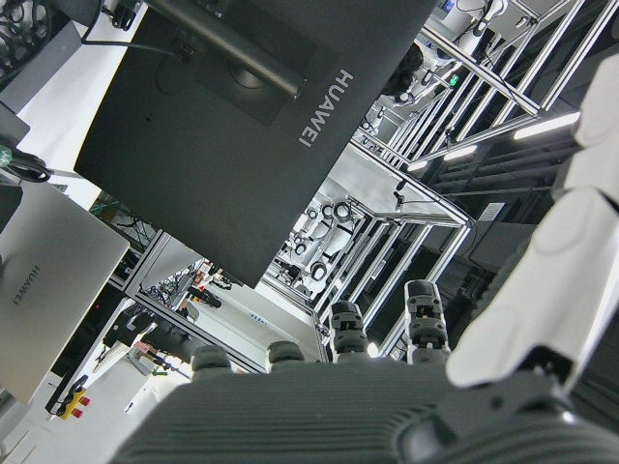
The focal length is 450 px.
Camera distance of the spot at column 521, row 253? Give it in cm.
8.8 cm.

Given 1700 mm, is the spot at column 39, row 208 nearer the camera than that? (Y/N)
Y.

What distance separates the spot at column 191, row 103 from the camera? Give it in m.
0.600 m.

